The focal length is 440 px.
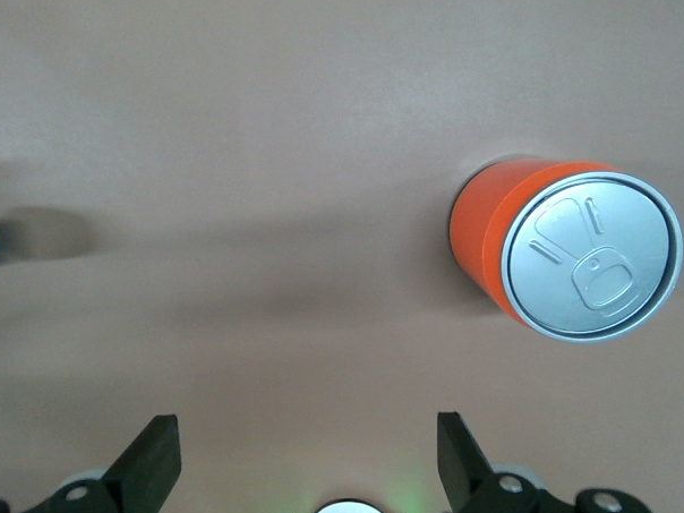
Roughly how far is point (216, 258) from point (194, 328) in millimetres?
118

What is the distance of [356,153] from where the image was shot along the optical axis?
0.592 metres

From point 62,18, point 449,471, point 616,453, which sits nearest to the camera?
point 449,471

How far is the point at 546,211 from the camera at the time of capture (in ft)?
1.306

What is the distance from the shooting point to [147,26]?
565 mm

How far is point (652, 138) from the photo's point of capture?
22.43 inches

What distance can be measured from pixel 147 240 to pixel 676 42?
2.433ft

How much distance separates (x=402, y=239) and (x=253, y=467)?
44.9cm

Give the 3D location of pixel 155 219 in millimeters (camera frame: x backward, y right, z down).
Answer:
(-625, -267, -53)

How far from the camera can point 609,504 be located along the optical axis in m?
0.093

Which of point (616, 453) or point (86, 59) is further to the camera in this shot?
point (616, 453)

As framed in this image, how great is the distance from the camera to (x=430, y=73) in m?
0.564

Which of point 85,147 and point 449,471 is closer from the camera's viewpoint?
point 449,471

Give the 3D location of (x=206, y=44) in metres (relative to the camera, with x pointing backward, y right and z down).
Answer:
(-0.568, -0.176, -0.276)

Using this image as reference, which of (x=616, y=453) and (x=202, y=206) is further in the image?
(x=616, y=453)

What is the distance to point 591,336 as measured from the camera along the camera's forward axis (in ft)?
1.392

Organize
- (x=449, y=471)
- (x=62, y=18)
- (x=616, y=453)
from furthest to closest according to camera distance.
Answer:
(x=616, y=453) → (x=62, y=18) → (x=449, y=471)

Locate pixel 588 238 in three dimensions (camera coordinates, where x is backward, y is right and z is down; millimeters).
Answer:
(-400, 225, -16)

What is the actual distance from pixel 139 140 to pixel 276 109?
0.196m

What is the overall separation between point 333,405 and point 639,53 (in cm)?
63.5

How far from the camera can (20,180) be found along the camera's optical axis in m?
0.620

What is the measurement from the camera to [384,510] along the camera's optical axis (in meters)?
0.723

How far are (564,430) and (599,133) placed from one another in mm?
443
